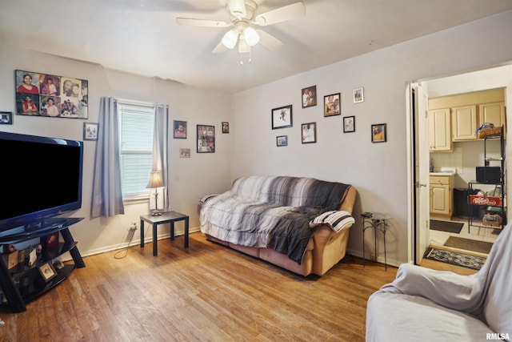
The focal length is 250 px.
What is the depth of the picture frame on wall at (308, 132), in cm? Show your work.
Edges: (309, 122), (309, 143)
Physical span ≈ 29.9 cm
Span in the image = 143 - 122 = 21 px
Depth = focal length * physical span / span in the image = 250 * 29.9 / 21 = 356.0 cm
